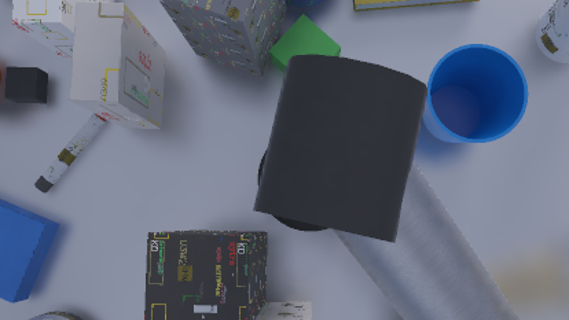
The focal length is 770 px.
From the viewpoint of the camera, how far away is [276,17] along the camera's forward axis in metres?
0.720

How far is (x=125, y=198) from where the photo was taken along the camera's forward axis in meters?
0.760

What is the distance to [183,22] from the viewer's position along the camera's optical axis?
63.1cm

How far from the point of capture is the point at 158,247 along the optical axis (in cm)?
53.7

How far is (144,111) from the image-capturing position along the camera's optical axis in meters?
0.688

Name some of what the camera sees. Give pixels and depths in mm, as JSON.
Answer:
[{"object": "box", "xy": [117, 66], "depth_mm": 595}, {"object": "cup", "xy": [474, 95], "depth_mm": 750}]

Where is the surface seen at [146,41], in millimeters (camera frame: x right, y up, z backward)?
(-123, 106, -682)

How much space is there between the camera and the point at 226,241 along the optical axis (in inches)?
21.07

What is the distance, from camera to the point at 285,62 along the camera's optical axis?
2.350 ft

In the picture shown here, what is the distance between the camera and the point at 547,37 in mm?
725
